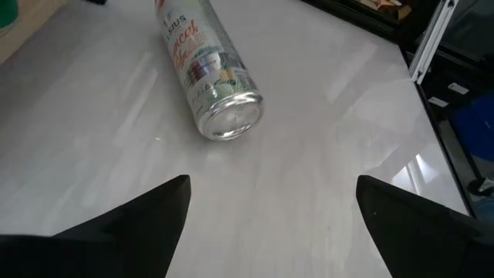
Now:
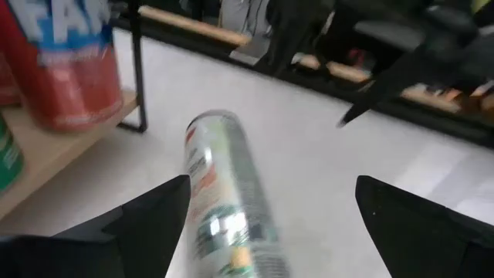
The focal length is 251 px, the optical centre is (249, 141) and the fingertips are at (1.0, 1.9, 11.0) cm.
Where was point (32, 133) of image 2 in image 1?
out of view
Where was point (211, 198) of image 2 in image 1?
[198, 42]
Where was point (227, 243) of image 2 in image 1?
[217, 67]
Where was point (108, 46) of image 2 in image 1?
out of view
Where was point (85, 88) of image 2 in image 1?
out of view
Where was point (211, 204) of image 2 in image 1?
[198, 46]
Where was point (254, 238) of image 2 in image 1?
[234, 65]
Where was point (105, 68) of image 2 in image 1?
out of view
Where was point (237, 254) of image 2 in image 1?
[225, 73]
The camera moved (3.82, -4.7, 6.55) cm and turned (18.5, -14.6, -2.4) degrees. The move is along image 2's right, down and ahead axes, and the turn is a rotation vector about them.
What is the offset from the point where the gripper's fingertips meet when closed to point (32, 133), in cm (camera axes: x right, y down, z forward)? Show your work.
Match in image 1: out of view, so can't triangulate
Depth by eye: about 17.7 cm
Right of the camera: about -15.5 cm
Down from the camera: about -0.5 cm
Offset = (right, down, depth) - fingertips = (-15.5, -0.5, 17.7) - (1.0, 1.9, 11.0) = (-16.5, -2.4, 6.7) cm
Between the fingers? no
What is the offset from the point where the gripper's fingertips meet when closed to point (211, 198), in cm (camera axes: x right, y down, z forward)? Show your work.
Match in image 1: (198, 42)
Lens distortion: small
Corrected for the turn = (198, 42) rotated by (-18.5, 14.6, 2.4) degrees = (267, 128)
Shift in y = 128 - 198 = -70 px
Pixels from centre = 128 - 141 = -13 px
Depth = (focal length * move down - pixels from centre * move ahead) / shift = (251 * (-4.7) - (-13) * 6.55) / (-70) = (-1179.7 - (-85.15)) / (-70) = -1094.55 / (-70) = 15.6 cm
Right of the camera = (x - centre x) * depth / focal length = (211 - 249) * 15.6 / 251 = -2.4 cm
Down from the camera = (y - centre y) * depth / focal length = (198 - 141) * 15.6 / 251 = 3.5 cm
Offset = (right, down, depth) - fingertips = (-2.4, 3.5, 15.6) - (1.0, 1.9, 11.0) = (-3.4, 1.6, 4.6) cm
Between the fingers? no
